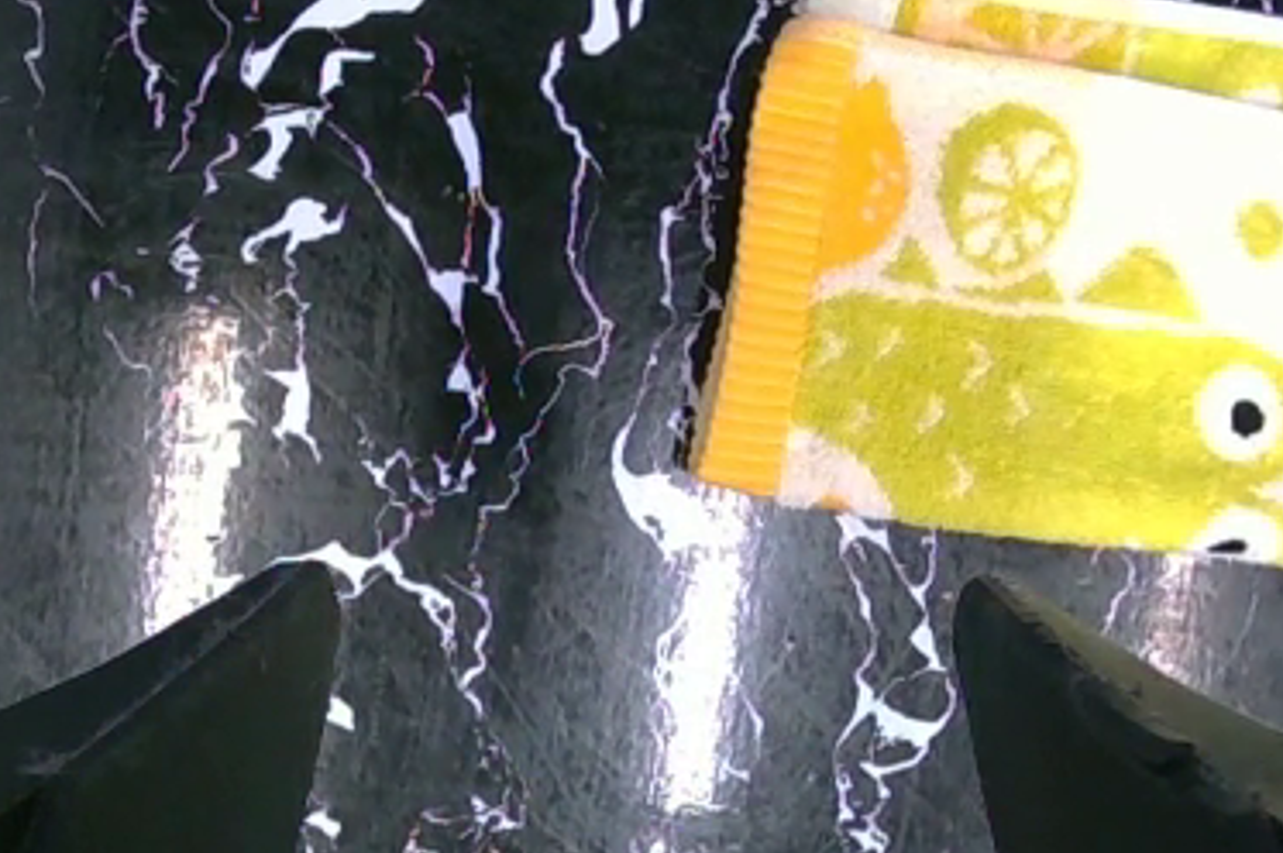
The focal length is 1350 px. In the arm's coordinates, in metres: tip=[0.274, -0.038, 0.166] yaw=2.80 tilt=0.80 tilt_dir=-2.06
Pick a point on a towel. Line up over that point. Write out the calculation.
Towel: pixel (1050, 300)
Spot straight below the gripper: (541, 464)
Gap right in the picture ≈ 0.117 m
Gap up in the picture ≈ 0.038 m
Picture right, in the arm's axes = (cos(yaw), sin(yaw)) = (cos(2.80), sin(2.80)) = (-0.942, 0.335)
Picture up, in the arm's axes = (-sin(yaw), cos(yaw)) = (-0.335, -0.942)
Move = gap right * picture right + gap up * picture up = 0.117 * (-0.942, 0.335) + 0.038 * (-0.335, -0.942) = (-0.123, 0.003) m
Target = tip + move = (0.274, -0.038) + (-0.123, 0.003) = (0.151, -0.035) m
Length of the move = sqrt((-0.123)^2 + 0.003^2) = 0.123 m
Lined up before moving (within 0.02 m)? 0.123 >= 0.02, so no
